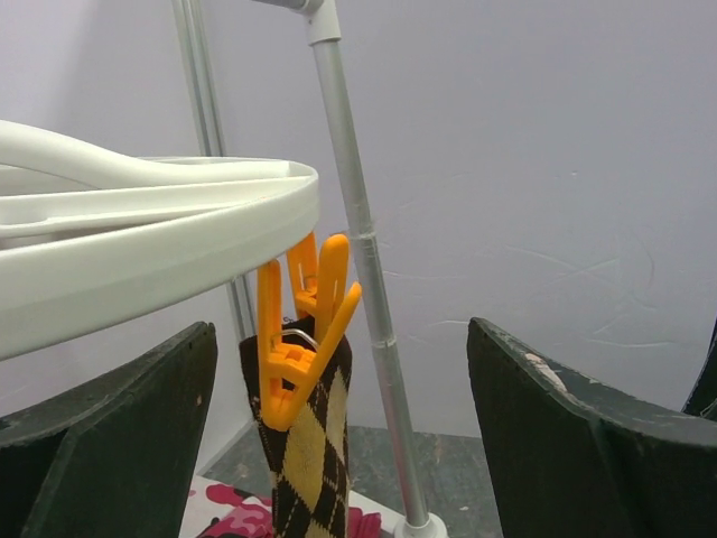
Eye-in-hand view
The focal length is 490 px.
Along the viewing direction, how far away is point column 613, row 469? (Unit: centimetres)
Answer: Approximately 6.8cm.
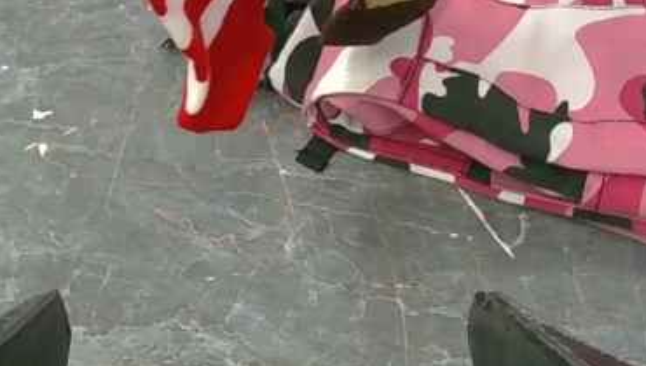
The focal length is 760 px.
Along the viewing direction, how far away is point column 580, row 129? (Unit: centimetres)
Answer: Approximately 35.5cm.
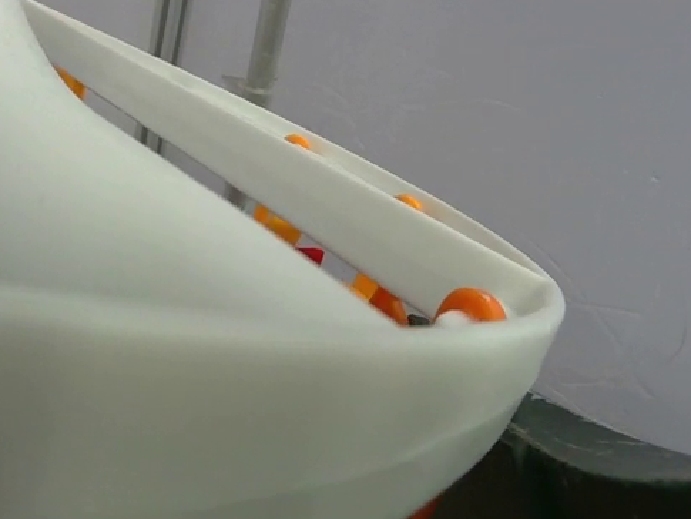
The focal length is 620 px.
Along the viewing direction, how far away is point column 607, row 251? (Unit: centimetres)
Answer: Approximately 57.1cm.
